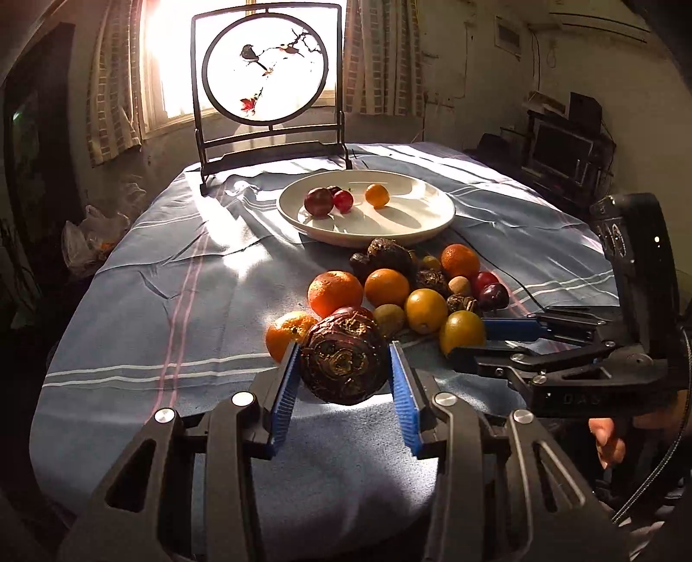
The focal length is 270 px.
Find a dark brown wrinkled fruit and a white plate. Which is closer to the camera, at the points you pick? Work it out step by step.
Dark brown wrinkled fruit: pixel (344, 365), depth ~ 10.7 cm
White plate: pixel (419, 211), depth ~ 39.3 cm
Compare the depths: 10.7 < 39.3
Answer: dark brown wrinkled fruit
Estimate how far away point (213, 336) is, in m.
0.212
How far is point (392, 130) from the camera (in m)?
1.207
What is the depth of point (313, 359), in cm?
10.9
